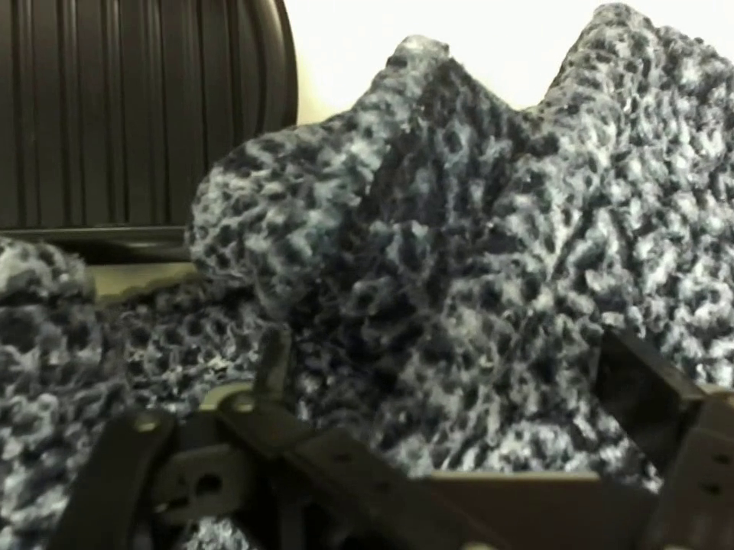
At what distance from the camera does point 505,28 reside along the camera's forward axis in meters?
0.303

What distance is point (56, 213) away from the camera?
0.231m

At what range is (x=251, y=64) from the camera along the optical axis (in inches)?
9.78

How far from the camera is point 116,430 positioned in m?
0.102

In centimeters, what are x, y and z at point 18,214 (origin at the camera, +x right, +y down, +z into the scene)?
(-14.5, -2.5, 22.7)

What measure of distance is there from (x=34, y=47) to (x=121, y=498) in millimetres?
223

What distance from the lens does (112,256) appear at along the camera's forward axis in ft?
0.737

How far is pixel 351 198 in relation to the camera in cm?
14.9

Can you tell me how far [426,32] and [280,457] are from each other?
0.254m

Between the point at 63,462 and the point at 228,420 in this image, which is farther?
the point at 63,462

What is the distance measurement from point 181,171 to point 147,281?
5.1cm

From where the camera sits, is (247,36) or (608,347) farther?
(247,36)

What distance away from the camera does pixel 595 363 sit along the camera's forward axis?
16.4 cm

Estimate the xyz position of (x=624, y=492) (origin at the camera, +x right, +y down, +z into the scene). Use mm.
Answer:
(42, 36, 95)

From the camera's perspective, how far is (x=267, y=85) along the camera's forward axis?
236mm

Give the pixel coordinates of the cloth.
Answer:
[669,198]
